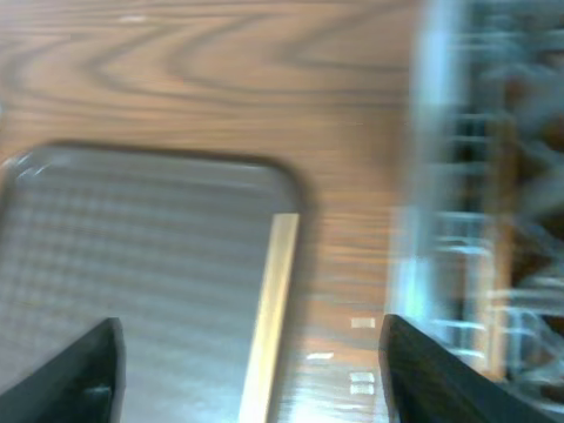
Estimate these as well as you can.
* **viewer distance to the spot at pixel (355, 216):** 11.1 inches.
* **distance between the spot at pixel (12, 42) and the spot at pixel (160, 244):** 12.1 inches.
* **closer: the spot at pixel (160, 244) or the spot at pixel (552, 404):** The spot at pixel (552, 404).
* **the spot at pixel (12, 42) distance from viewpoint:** 15.7 inches.
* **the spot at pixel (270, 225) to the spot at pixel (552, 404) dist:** 7.8 inches.
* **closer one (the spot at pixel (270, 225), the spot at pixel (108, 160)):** The spot at pixel (270, 225).
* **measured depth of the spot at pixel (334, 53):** 12.2 inches.
